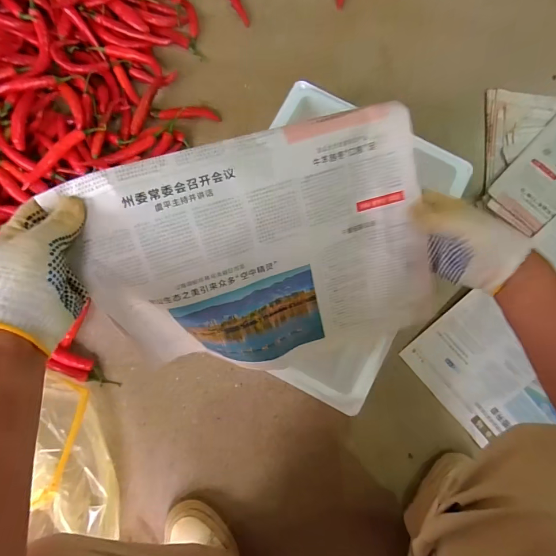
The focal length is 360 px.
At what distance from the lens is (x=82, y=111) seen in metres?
0.635

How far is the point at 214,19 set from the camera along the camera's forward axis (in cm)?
69.3

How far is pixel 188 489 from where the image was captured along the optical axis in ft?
1.931

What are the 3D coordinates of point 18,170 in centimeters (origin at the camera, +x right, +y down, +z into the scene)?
(-44.2, -18.4, 61.4)

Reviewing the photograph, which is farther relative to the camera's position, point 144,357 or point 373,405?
point 373,405

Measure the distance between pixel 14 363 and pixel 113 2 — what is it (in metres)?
0.703

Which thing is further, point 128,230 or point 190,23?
point 190,23

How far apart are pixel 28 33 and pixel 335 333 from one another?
2.439 feet

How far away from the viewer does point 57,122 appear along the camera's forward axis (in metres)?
0.636

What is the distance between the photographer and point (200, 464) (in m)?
0.598

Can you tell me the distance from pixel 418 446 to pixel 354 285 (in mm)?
350

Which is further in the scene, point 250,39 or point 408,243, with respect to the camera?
point 250,39

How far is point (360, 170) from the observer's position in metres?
0.401

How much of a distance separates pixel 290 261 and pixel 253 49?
0.519 metres

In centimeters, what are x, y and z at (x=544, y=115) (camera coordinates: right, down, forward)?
(49.3, -30.1, 66.6)

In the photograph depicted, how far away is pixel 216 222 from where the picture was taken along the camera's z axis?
365mm

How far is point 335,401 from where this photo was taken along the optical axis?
47.6 centimetres

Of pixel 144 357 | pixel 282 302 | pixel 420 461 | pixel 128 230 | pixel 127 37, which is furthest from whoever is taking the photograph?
pixel 127 37

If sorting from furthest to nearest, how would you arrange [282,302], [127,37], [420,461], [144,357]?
[127,37]
[420,461]
[144,357]
[282,302]

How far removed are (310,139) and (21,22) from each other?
0.624 m

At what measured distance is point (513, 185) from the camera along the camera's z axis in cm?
64.3

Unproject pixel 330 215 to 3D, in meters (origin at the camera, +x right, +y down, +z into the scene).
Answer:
(0.058, -0.070, 0.403)

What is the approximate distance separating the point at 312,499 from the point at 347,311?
36.0 centimetres
